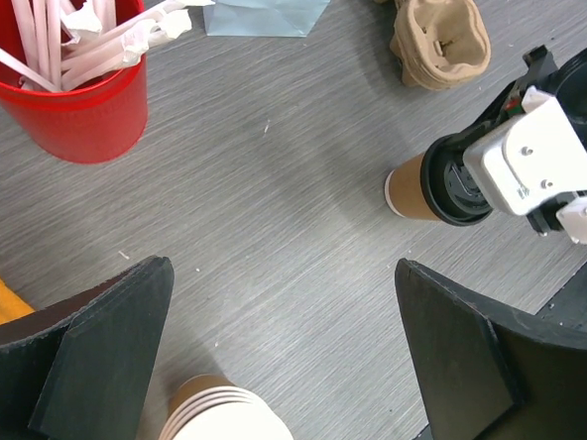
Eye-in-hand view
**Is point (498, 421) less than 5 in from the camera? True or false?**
true

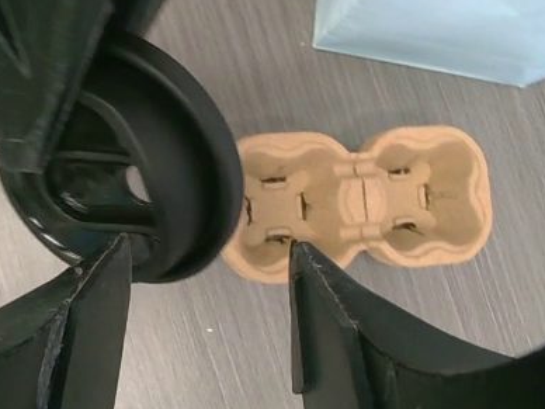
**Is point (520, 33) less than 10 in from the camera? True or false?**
false

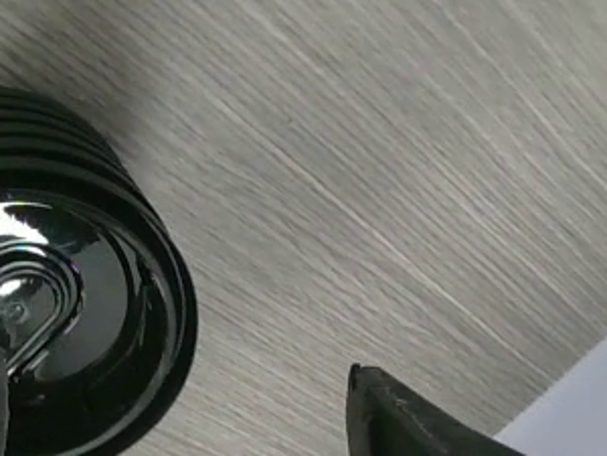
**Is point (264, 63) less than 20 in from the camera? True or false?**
true

